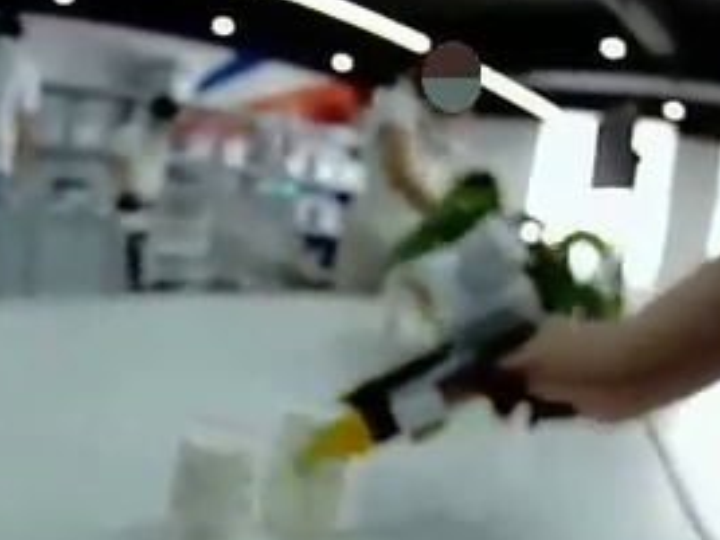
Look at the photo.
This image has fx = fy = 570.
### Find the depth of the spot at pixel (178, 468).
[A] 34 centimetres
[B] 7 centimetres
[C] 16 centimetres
[A] 34 centimetres

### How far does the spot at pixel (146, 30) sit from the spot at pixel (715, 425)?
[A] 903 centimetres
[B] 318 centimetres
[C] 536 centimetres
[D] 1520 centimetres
[C] 536 centimetres

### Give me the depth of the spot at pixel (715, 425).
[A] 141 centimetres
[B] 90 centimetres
[B] 90 centimetres

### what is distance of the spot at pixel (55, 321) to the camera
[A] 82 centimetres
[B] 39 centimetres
[A] 82 centimetres

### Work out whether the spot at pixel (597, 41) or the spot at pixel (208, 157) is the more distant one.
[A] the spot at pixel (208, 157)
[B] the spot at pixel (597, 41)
[A] the spot at pixel (208, 157)

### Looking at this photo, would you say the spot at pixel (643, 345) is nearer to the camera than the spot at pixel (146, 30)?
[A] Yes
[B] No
[A] Yes

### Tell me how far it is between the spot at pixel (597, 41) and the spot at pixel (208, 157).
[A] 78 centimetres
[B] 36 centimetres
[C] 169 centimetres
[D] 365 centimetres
[D] 365 centimetres

